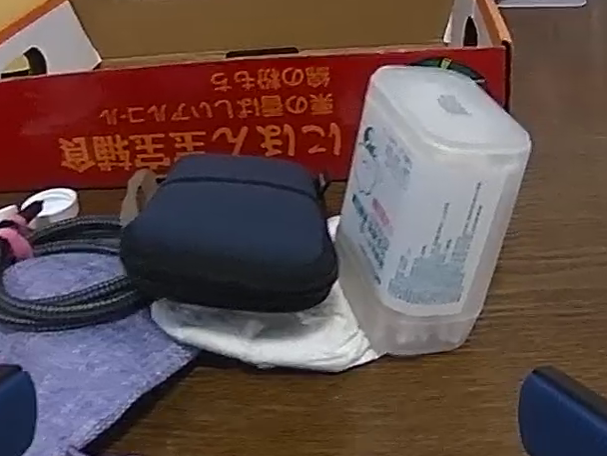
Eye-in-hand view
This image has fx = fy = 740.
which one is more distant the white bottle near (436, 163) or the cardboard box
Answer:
cardboard box
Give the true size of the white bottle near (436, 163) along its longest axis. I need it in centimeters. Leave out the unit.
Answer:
10.1
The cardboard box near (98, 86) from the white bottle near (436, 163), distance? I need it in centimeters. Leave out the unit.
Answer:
21.4
